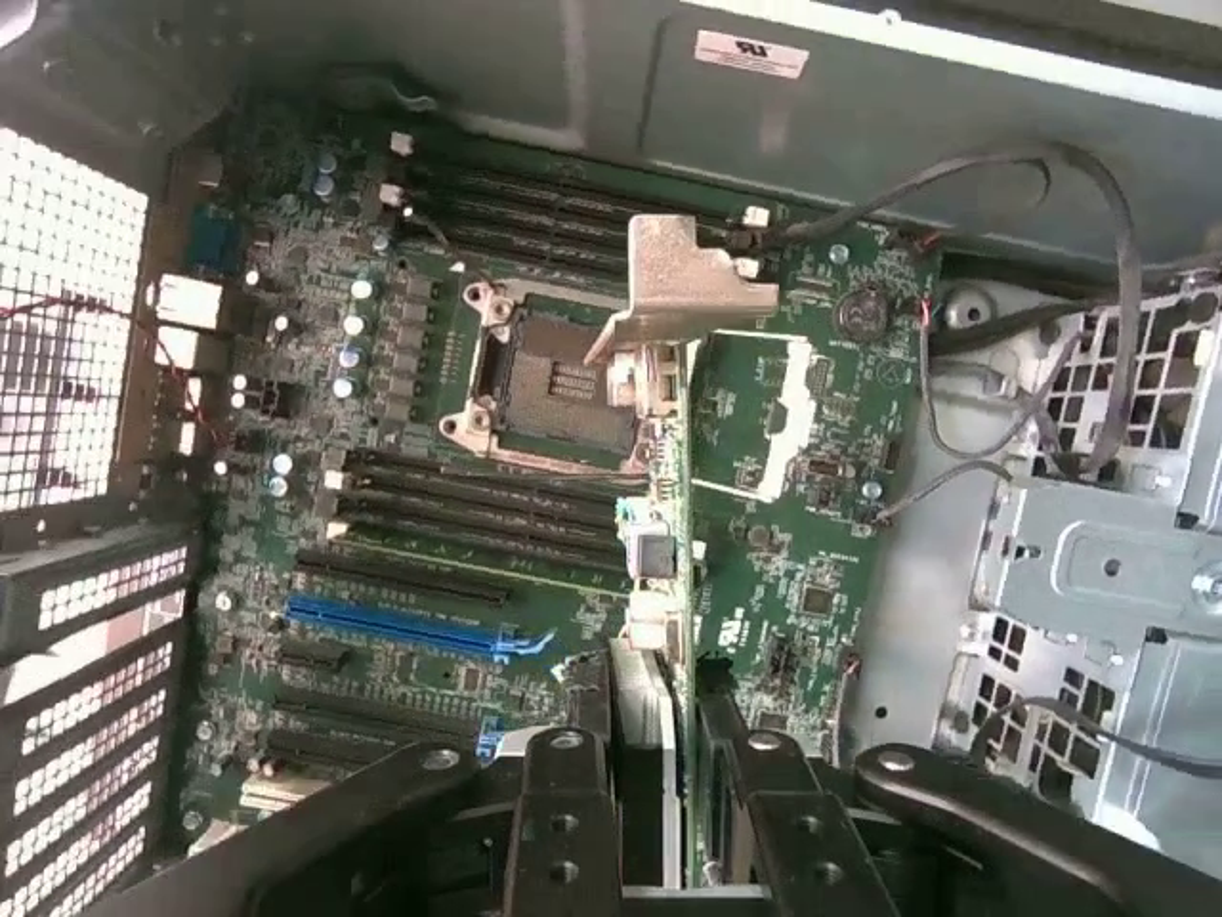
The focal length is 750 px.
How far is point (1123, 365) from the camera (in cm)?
24.0
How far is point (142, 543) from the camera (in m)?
0.276
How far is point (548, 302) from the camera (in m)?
0.314
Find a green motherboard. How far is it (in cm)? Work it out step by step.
Position in the image: (363, 234)
Edges: (220, 462), (878, 554)
Apparent size = √((878 − 220)² + (554 − 462)²) = 664 px
Actual size ≈ 28.2 cm
Depth = focal length × actual size ÷ apparent size = 750 × 28.2 ÷ 664 = 31.9 cm
